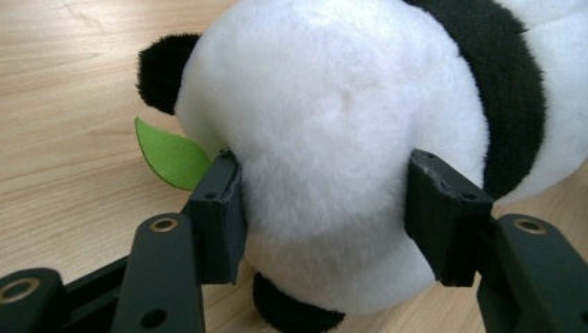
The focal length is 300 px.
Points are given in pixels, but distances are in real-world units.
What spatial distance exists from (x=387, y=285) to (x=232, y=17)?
96 millimetres

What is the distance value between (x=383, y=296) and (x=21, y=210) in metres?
0.151

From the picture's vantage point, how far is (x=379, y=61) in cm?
8.4

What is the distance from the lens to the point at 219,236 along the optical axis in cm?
7.1

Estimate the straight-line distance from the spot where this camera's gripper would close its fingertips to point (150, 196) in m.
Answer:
0.091

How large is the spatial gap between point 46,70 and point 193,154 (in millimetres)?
120

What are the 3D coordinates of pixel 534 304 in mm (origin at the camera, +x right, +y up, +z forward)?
(38, -22, 46)

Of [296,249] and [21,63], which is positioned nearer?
[296,249]

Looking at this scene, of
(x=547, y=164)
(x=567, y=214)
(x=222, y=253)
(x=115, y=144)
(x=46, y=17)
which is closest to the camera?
(x=222, y=253)

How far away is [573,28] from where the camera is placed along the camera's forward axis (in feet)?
0.344

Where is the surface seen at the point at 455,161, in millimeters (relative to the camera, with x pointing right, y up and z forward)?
(52, 1, 96)

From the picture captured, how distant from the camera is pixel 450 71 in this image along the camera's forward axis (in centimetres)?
10.1

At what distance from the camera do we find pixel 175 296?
0.161ft

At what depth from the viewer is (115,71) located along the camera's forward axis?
0.183 meters

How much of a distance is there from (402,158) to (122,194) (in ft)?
0.428

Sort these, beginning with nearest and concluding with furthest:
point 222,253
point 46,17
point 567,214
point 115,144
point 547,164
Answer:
point 222,253
point 547,164
point 115,144
point 46,17
point 567,214

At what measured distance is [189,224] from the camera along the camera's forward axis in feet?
0.223

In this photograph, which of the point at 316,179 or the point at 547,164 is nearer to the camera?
the point at 316,179

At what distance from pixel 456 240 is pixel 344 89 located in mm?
46

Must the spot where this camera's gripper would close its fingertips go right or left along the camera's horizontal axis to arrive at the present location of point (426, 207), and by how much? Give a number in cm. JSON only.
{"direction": "right", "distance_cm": 2.3}

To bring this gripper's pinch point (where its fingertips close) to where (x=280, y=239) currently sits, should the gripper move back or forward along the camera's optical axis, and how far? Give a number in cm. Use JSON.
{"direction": "back", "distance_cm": 2.7}

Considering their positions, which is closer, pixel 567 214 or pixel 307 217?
pixel 307 217

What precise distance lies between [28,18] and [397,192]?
9.26 inches

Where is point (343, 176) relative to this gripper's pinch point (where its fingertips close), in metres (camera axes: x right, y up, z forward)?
(0.003, 0.004, -0.033)

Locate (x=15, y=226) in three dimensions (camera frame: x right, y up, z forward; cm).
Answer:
(-11.5, -2.6, 12.4)

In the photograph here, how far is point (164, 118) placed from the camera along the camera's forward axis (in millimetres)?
177

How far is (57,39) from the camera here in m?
0.181
